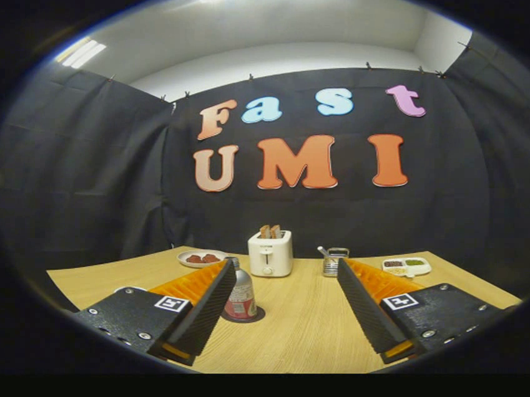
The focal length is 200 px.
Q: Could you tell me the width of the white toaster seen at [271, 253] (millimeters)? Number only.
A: 152
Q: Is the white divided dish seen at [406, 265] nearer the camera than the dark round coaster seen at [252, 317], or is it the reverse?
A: dark round coaster
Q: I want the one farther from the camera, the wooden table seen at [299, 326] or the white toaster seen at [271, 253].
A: white toaster
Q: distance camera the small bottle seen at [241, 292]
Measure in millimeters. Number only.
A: 380
